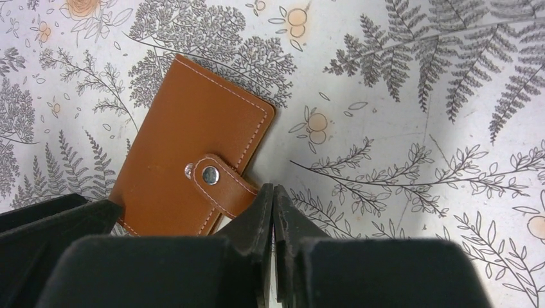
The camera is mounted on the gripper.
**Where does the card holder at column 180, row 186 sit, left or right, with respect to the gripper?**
Left, that's it.

